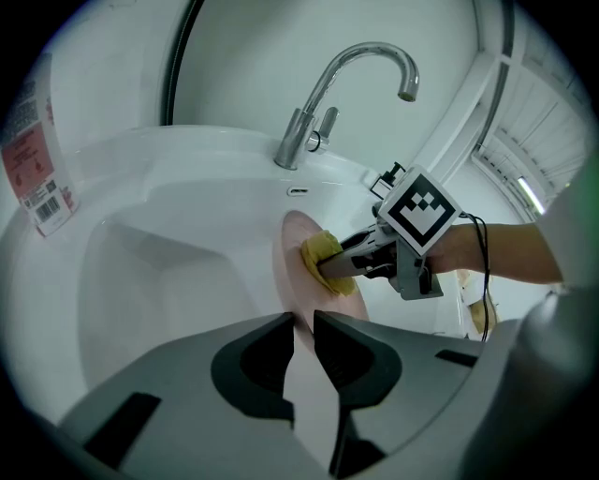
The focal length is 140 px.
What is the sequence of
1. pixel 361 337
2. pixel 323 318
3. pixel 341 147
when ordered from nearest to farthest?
pixel 361 337
pixel 323 318
pixel 341 147

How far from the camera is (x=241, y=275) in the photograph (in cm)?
23.1

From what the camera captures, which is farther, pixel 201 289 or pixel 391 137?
pixel 391 137

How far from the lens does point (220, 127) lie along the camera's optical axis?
0.177 metres

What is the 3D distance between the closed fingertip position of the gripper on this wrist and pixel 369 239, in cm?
11.4

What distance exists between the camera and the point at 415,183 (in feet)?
0.334

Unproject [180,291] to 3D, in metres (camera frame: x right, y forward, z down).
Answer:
(-0.178, 0.165, 0.072)

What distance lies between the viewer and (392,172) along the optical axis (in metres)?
0.434

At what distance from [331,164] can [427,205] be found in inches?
13.23

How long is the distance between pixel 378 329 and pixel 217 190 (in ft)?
0.712

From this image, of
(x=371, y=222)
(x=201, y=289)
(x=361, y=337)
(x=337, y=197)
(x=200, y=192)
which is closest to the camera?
(x=361, y=337)

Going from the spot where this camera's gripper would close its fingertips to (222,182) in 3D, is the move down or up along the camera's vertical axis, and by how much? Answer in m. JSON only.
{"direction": "up", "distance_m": 0.131}

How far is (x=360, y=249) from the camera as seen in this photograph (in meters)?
0.166

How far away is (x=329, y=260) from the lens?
0.196 metres

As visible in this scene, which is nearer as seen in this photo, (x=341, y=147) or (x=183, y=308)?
(x=183, y=308)

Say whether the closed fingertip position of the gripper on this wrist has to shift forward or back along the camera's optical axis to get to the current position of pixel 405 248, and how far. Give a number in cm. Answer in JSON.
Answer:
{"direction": "forward", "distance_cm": 2.1}

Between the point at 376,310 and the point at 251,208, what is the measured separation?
1.278 feet

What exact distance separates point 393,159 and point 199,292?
47.48 inches

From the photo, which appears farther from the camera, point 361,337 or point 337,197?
point 337,197

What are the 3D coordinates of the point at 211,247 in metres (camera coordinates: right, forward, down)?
(-0.146, 0.209, 0.009)

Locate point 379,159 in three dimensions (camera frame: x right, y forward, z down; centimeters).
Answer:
(47.4, 72.9, -49.8)

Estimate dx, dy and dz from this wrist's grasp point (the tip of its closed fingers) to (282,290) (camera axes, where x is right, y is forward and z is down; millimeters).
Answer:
(-24, 6, -12)

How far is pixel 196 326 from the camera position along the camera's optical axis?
0.152m

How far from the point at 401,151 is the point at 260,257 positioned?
45.64 inches

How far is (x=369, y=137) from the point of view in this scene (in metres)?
0.552

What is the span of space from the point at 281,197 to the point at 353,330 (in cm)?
22.5

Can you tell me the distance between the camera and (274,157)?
0.253 meters
